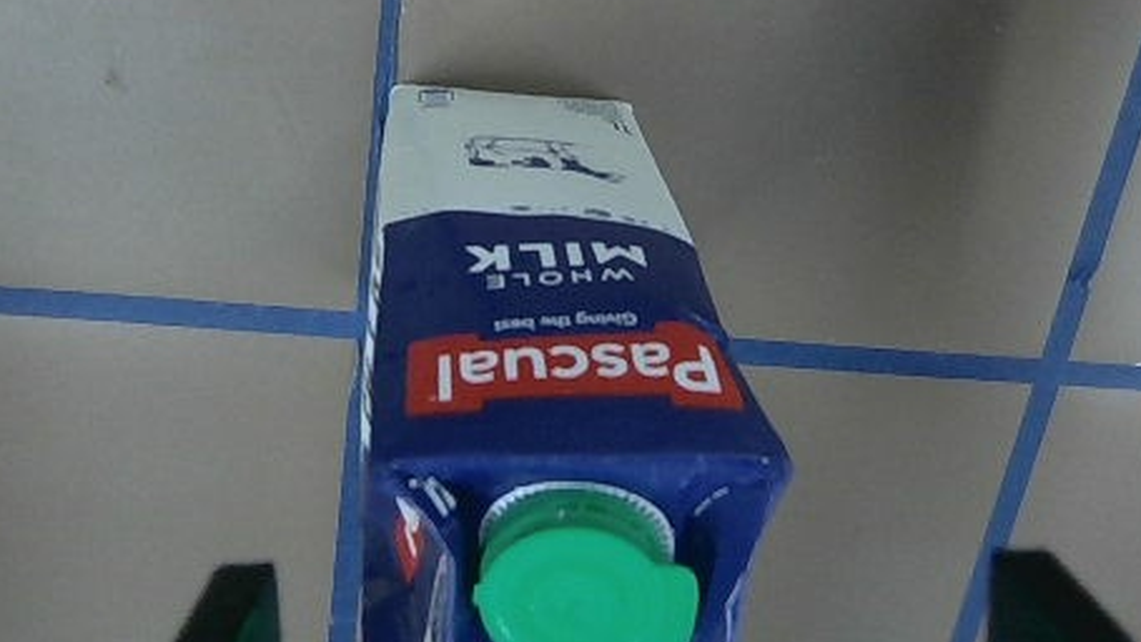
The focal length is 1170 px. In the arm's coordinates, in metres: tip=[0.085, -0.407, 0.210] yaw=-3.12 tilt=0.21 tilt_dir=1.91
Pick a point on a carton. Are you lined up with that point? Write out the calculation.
Carton: pixel (562, 389)
Spot straight below the gripper: (598, 455)
Error right in the image ≈ -0.005 m
Error up in the image ≈ 0.005 m
Image right, in the arm's axes = (cos(yaw), sin(yaw)) = (cos(-3.12), sin(-3.12)) = (-1.000, -0.022)
Image up, in the arm's axes = (-sin(yaw), cos(yaw)) = (0.022, -1.000)
Move = error right × image right + error up × image up = -0.005 × (-1.000, -0.022) + 0.005 × (0.022, -1.000) = (0.005, -0.005) m
Goal = tip + move = (0.085, -0.407) + (0.005, -0.005) = (0.090, -0.412) m
Length of the move = √(0.005² + (-0.005)²) = 0.007 m
Lined up (within 0.02 m)? 0.007 < 0.02, so yes
